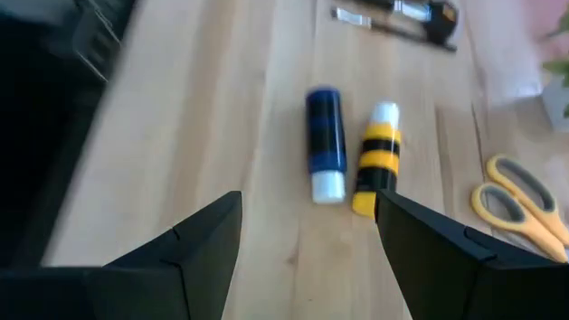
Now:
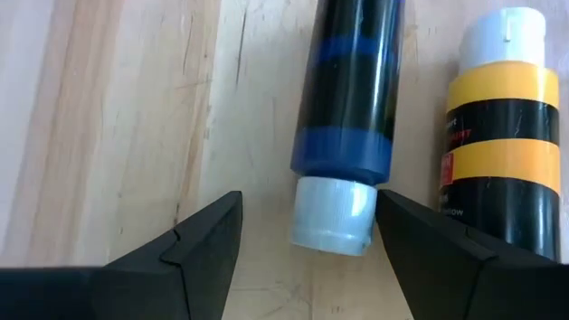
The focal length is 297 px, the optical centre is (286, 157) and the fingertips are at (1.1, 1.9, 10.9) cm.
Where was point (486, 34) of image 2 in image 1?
[378, 110]
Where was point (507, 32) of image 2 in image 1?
[385, 110]
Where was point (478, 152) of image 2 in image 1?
[370, 156]
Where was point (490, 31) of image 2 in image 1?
[380, 109]
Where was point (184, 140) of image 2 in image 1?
[247, 149]
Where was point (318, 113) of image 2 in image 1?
[318, 145]
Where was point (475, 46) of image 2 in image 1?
[374, 114]
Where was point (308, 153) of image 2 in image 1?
[314, 158]
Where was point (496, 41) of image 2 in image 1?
[381, 113]
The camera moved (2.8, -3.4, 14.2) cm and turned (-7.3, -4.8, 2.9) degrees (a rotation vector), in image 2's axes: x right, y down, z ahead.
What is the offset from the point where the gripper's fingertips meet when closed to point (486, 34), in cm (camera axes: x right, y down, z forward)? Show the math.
Same point in image 1: (378, 110)
Lens distortion: small
Corrected for the turn = (378, 110) rotated by (7.3, 4.8, -2.9) degrees = (406, 62)
Disparity in x = 406 − 486 = -80 px
Pixels from centre = 406 − 286 = 120 px
Depth = (focal length × move right − pixels from centre × move ahead) ÷ disparity = (297 × 2.8 − 120 × 14.2) ÷ (-80) = (831.6 − 1704) ÷ (-80) = -872.4 ÷ (-80) = 10.9 cm
Right of the camera = (x − centre x) × depth ÷ focal length = (486 − 286) × 10.9 ÷ 297 = 7.3 cm
Down from the camera = (y − centre y) × depth ÷ focal length = (34 − 157) × 10.9 ÷ 297 = -4.5 cm
From the fingertips = (right, down, depth) − fingertips = (7.3, -4.5, 10.9) − (1.1, 1.9, 10.9) = (6.2, -6.4, 0.0) cm
Is that point where the fingertips would close? no
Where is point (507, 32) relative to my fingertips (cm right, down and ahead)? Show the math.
Same point in image 1: (385, 110)
Lens distortion: small
Corrected for the turn = (385, 110) rotated by (7.3, 4.8, -2.9) degrees = (413, 62)
Disparity in x = 413 − 507 = -94 px
Pixels from centre = 413 − 286 = 127 px
Depth = (focal length × move right − pixels from centre × move ahead) ÷ disparity = (297 × 2.8 − 127 × 14.2) ÷ (-94) = (831.6 − 1803.4) ÷ (-94) = -971.8 ÷ (-94) = 10.3 cm
Right of the camera ≈ 7.8 cm
Down from the camera ≈ -4.4 cm
From the fingertips = (right, down, depth) − fingertips = (7.8, -4.4, 10.3) − (1.1, 1.9, 10.9) = (6.7, -6.3, -0.6) cm
Is that point where the fingertips would close? no
